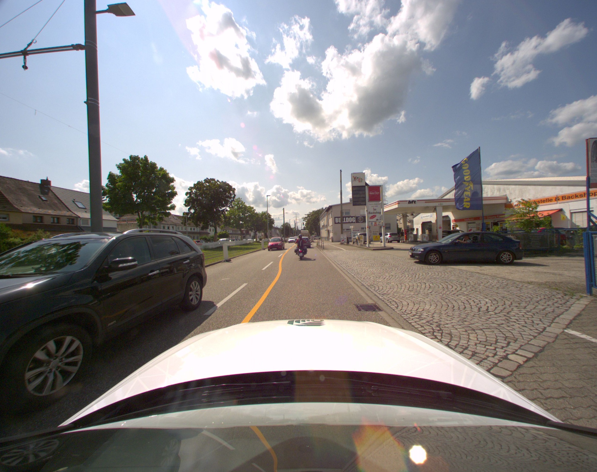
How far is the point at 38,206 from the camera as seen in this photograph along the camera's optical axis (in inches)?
1151

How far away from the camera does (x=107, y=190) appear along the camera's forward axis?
2003 cm

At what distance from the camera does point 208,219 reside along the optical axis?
35.2m

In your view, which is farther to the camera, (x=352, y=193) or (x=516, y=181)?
(x=516, y=181)

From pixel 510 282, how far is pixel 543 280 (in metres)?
1.08

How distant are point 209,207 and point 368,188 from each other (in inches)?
1046

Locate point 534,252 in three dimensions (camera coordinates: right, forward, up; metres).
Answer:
(12.86, 12.38, -1.00)

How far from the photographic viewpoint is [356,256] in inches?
577

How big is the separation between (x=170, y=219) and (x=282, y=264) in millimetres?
58176

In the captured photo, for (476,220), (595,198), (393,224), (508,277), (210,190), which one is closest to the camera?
(508,277)

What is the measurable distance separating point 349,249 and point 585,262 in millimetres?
17329

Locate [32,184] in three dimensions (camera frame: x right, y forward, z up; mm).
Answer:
(-37675, 31173, 6934)

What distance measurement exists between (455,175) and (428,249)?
22.3 ft

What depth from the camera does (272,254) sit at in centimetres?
1923

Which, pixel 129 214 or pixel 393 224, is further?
pixel 393 224

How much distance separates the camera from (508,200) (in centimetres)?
2454

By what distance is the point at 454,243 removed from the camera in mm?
9598

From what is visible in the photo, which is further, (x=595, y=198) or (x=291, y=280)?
(x=595, y=198)

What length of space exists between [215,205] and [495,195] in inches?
1538

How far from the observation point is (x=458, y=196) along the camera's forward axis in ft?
44.0

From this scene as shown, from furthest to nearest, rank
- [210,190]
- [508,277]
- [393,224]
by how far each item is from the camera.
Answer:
[393,224] → [210,190] → [508,277]

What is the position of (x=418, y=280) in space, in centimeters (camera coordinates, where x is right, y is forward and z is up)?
(345, 665, -135)

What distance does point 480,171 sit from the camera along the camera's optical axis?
1263 cm
